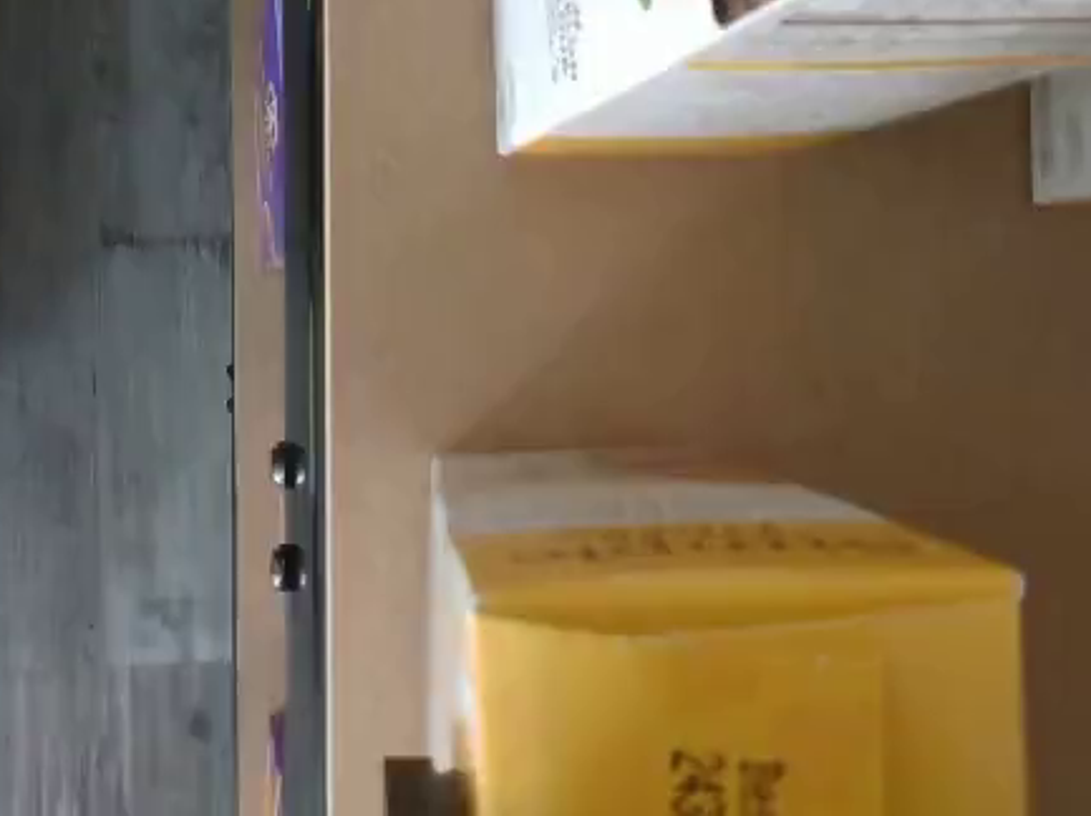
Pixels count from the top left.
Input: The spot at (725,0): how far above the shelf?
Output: 11.5 cm
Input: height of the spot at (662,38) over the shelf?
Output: 9.6 cm
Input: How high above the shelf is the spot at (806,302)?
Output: 0.0 cm
